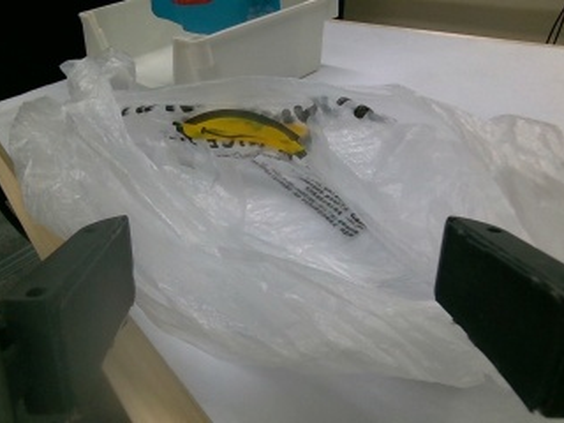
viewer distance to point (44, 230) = 29 cm.
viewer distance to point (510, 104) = 35 cm.
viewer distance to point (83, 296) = 7 cm.
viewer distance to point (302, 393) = 17 cm.
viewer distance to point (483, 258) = 8 cm.
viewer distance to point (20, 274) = 120 cm.
